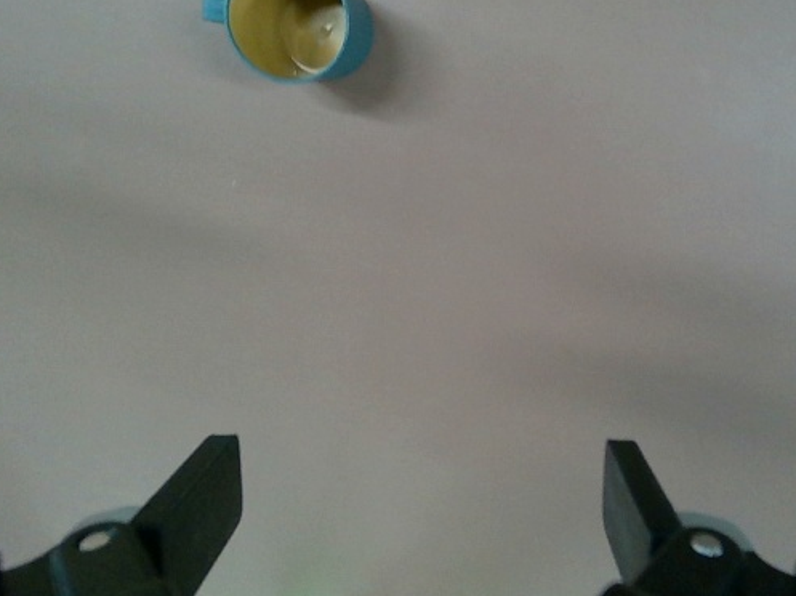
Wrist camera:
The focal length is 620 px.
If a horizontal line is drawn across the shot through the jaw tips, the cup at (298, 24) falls above it.
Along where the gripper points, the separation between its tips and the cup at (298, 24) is 34.5 cm.
